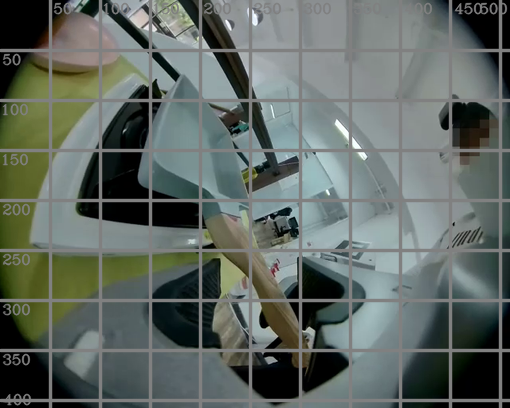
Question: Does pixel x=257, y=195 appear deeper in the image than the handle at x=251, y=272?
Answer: yep

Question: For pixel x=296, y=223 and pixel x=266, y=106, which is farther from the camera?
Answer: pixel x=296, y=223

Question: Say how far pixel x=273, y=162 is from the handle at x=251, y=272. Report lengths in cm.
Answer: 110 centimetres

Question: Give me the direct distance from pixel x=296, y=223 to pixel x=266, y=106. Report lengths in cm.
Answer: 536 centimetres

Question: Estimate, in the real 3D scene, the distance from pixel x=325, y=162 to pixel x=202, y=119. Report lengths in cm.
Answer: 361 centimetres

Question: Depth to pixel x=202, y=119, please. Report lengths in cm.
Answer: 20 centimetres

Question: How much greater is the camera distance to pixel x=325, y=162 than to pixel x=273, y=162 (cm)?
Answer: 194 centimetres

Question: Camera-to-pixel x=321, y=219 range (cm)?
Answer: 588 centimetres

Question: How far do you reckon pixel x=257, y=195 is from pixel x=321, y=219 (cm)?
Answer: 430 centimetres

